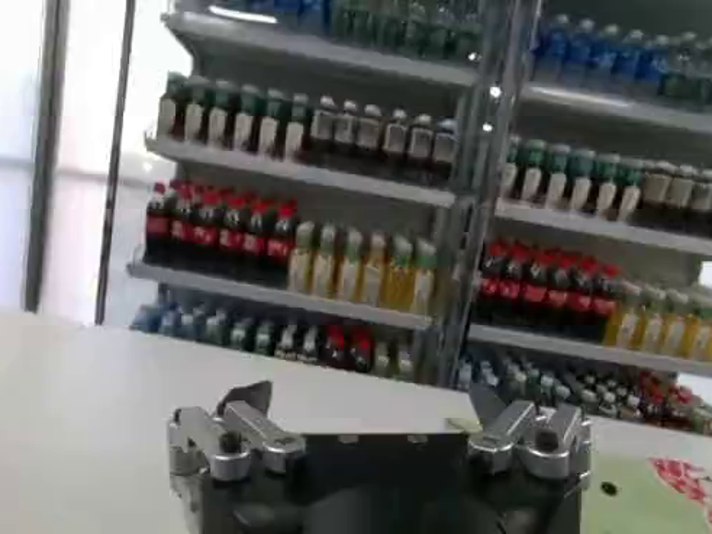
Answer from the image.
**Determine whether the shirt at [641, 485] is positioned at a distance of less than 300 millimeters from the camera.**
No.

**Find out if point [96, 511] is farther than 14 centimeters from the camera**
Yes.

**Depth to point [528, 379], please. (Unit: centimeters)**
147 centimeters.

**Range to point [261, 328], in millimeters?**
1488 millimeters.

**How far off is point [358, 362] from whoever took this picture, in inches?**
55 inches.

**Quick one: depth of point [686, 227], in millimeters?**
1457 millimeters.

